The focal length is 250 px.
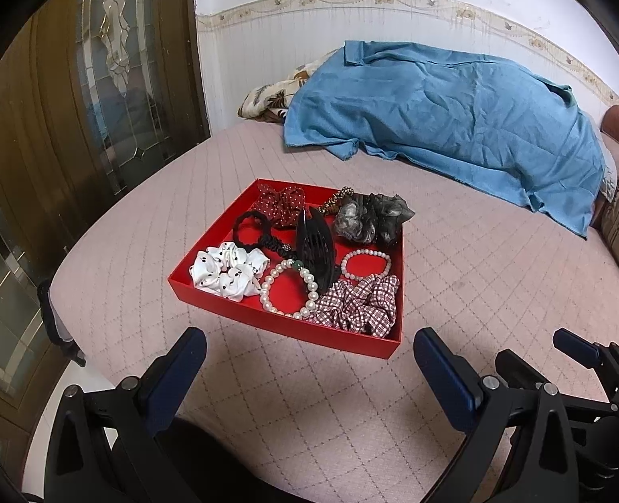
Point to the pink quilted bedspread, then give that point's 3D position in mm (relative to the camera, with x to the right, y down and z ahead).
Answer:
(494, 278), at (267, 37, 282)

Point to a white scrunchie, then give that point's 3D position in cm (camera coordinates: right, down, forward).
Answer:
(229,270), at (-8.2, 1.9, 24.3)

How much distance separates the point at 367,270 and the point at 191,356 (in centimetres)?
23.5

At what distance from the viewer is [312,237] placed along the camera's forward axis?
0.27m

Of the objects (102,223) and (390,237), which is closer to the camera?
(390,237)

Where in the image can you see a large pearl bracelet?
(273, 294)

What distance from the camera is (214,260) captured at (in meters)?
0.25

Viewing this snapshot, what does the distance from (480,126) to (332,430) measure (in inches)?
25.95

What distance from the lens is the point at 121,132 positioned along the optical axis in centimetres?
63.9

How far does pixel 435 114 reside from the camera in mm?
473

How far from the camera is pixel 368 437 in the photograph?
0.16 m

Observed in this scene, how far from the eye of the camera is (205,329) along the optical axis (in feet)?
0.75

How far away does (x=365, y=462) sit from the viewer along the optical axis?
0.14 metres

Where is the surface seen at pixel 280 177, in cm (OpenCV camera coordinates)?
(-5.6, -14.5, 47.0)

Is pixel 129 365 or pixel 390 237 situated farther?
pixel 390 237

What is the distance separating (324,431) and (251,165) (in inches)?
20.26

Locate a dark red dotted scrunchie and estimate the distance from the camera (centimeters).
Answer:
(283, 200), 34.5 centimeters

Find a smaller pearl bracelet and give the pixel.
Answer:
(365, 264)

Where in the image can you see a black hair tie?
(253, 230)

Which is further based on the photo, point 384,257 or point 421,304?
point 384,257

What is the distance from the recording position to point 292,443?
15.7 centimetres

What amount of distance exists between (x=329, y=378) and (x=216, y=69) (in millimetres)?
1293

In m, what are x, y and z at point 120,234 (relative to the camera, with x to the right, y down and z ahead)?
(-0.346, -0.035, 0.355)
